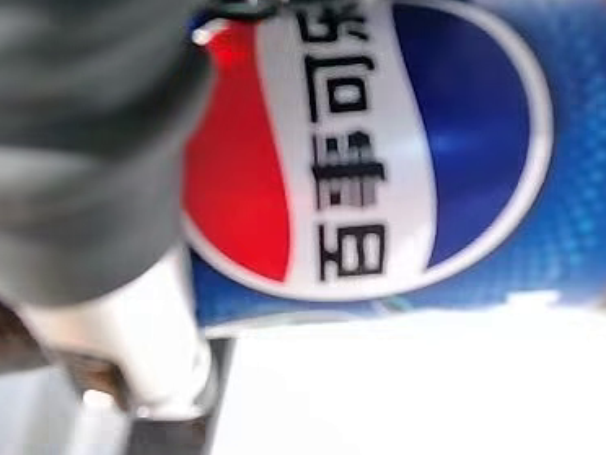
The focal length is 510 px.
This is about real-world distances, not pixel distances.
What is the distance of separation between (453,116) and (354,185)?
0.022m

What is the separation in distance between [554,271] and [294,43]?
0.187 feet

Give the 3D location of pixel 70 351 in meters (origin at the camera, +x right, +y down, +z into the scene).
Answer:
(-0.038, 0.020, 0.079)

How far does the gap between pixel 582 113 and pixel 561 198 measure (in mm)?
14

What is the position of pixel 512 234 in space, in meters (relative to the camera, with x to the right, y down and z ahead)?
(0.034, 0.001, 0.091)

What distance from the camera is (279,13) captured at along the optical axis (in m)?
0.083

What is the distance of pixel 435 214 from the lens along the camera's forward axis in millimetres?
86

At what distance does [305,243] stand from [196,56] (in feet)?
0.118

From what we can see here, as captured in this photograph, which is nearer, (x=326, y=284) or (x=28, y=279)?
(x=28, y=279)

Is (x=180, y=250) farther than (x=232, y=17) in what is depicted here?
No

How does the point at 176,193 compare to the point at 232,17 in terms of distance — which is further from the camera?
the point at 232,17

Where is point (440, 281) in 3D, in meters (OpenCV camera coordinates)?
(0.022, 0.009, 0.089)

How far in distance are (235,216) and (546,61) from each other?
0.056 meters

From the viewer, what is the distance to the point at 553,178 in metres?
0.093

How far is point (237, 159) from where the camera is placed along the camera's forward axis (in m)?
0.080

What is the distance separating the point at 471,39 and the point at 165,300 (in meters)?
0.065

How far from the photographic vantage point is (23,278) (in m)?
0.061

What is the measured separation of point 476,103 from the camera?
0.091m

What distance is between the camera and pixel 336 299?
0.286ft

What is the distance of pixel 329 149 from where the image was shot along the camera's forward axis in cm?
8.0

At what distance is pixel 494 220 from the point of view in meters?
0.088
